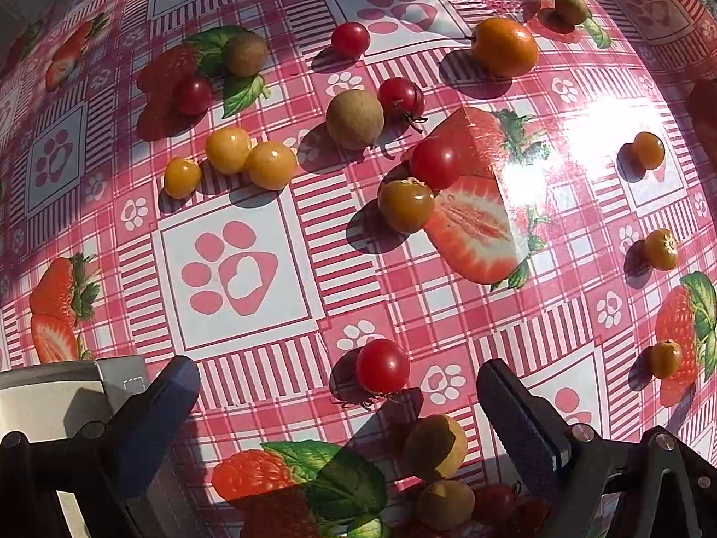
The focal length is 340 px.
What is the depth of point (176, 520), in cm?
11.7
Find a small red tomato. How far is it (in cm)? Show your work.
Position in the image: (383, 366)
Opposite edges: (355, 366), (409, 366)
Size in pixels = 409 − 355 = 54 px
True size ≈ 2.1 cm
Distance from the camera = focal length × true size ÷ size in pixels = 340 × 2.1 ÷ 54 = 13.2 cm
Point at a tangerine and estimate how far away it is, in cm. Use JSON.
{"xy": [504, 47], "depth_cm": 12.6}
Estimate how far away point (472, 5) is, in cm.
15.9
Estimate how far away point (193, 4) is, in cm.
18.1
